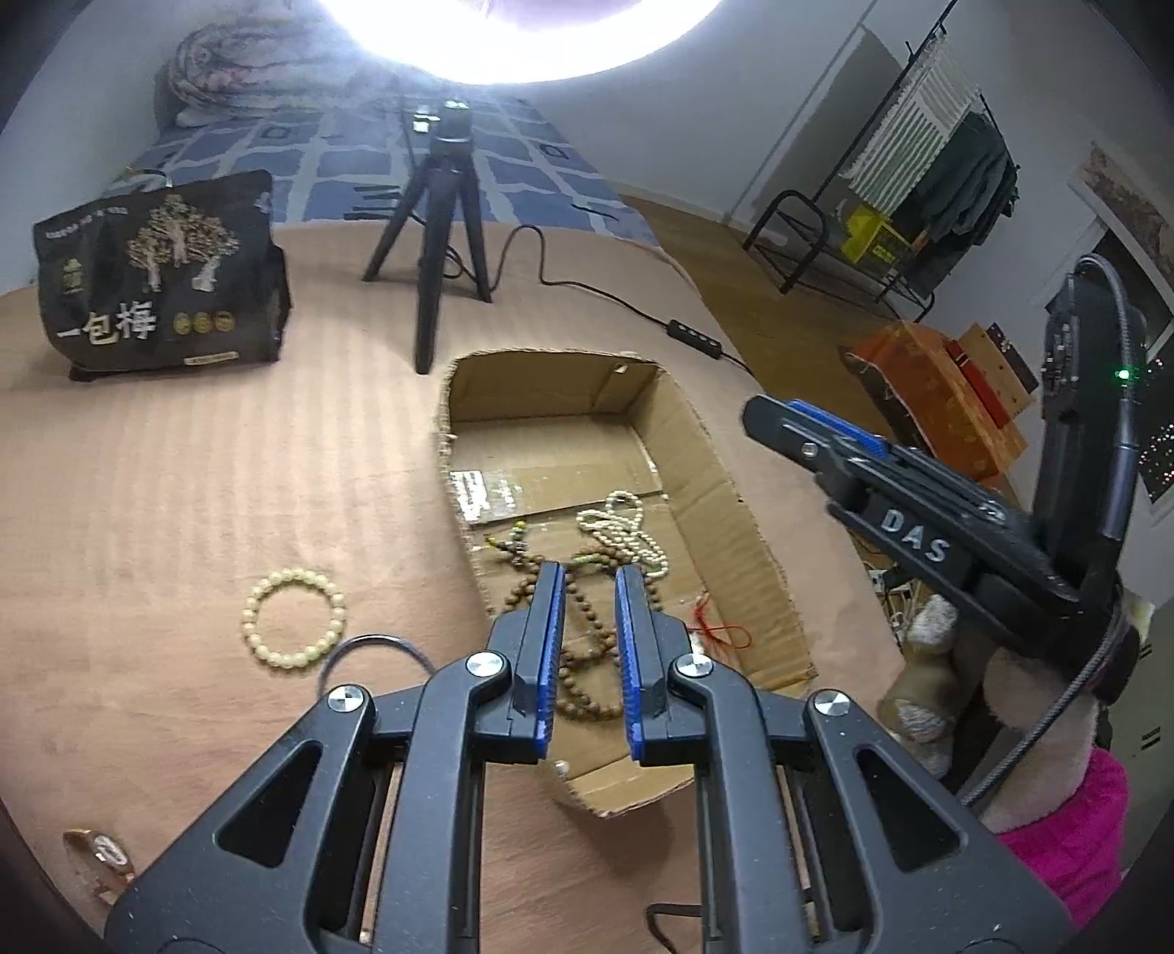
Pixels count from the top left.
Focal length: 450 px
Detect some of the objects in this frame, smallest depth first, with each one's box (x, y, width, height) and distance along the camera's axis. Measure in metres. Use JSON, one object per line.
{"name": "white bead bracelet", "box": [241, 567, 105, 103], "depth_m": 0.191}
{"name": "brown bead necklace", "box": [486, 520, 177, 201], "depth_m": 0.225}
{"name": "black tripod", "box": [362, 101, 130, 273], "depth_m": 0.255}
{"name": "red string bracelet", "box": [688, 590, 65, 61], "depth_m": 0.280}
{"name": "white bead bracelet", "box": [576, 489, 93, 92], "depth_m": 0.304}
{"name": "cardboard box", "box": [440, 351, 376, 465], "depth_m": 0.323}
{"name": "yellow box", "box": [841, 204, 68, 66], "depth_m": 1.570}
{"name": "black clothes rack", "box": [743, 0, 259, 323], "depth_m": 1.605}

